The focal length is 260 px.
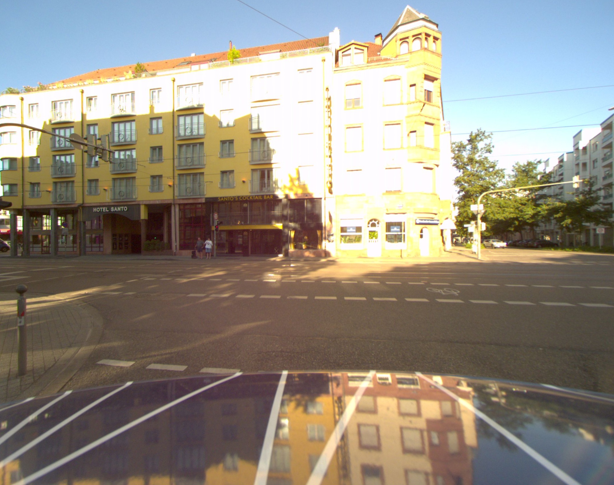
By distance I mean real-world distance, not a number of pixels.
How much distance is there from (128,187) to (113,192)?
1772 mm

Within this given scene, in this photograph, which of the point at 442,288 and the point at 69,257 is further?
the point at 69,257

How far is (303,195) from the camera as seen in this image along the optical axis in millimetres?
21616

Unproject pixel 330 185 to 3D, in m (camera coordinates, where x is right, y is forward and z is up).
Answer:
(1.72, 20.26, 4.39)

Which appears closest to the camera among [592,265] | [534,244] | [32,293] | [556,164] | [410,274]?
[32,293]

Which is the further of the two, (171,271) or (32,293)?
(171,271)

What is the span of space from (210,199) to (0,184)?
203 ft

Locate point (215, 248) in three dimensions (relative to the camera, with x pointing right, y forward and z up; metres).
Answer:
(-7.55, 20.63, -0.47)

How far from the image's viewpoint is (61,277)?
1087cm

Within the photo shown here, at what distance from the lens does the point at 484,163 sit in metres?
47.7

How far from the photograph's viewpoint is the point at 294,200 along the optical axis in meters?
22.1

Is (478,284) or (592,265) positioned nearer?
(478,284)

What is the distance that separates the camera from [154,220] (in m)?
33.2

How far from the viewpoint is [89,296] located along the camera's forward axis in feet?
24.0

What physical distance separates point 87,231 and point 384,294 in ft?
109

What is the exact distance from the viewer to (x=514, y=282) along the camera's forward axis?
1007 cm

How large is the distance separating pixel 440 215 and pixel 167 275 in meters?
23.0

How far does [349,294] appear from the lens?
24.7 feet

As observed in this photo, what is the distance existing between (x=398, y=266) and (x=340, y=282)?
7226 mm

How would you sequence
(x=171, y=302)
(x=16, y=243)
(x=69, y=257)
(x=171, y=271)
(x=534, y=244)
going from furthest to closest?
(x=534, y=244) > (x=16, y=243) > (x=69, y=257) > (x=171, y=271) > (x=171, y=302)

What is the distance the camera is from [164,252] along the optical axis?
23.1m

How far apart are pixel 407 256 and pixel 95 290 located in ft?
64.7

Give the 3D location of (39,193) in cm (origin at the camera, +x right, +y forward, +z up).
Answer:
(-2763, 2446, 510)
